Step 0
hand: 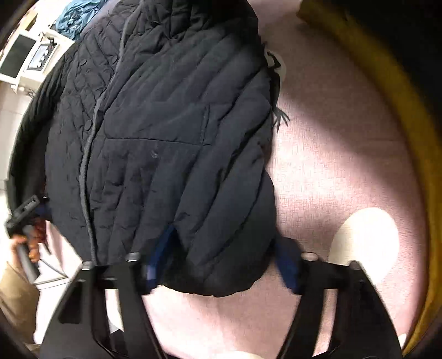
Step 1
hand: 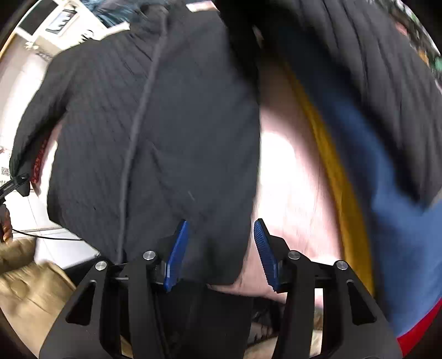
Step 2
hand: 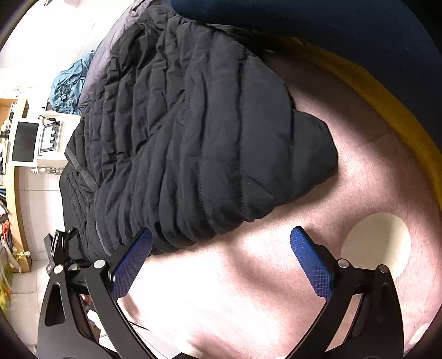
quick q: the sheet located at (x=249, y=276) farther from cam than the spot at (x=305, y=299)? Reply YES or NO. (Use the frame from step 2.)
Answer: YES
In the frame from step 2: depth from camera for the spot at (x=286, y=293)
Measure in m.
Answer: approx. 0.128 m
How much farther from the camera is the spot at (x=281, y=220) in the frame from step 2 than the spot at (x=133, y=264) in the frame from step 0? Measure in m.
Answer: 0.074 m
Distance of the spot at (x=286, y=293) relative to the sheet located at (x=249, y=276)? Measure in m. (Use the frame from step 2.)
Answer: approx. 0.044 m
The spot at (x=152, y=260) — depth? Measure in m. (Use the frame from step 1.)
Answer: approx. 0.070 m
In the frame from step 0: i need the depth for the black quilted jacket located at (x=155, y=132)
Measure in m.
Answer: approx. 0.108 m
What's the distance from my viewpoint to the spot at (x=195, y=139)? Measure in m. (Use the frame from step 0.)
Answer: approx. 0.102 m
